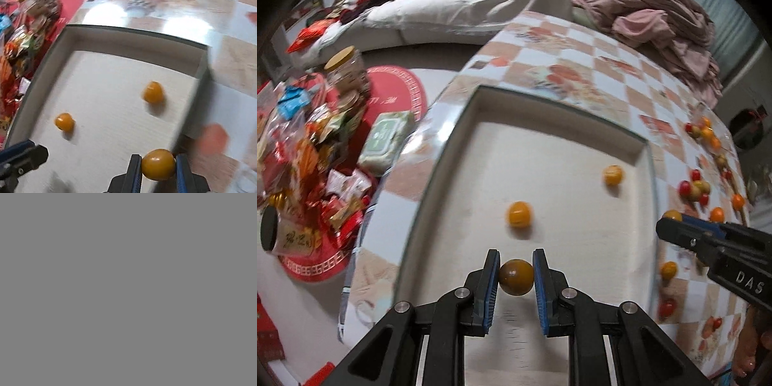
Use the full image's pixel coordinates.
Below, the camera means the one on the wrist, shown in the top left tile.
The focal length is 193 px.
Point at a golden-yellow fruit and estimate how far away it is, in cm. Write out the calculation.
Position in the image: (159, 165)
Endpoints: (158, 149), (158, 181)
Span in the image = 181 - 149 = 32 px
Actual span ~ 2.0 cm
Distance from the camera = focal length * actual span / span in the image = 193 * 2.0 / 32 = 12.1 cm
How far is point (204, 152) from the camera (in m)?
0.177
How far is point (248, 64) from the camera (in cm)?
18.8
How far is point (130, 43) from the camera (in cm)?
22.4
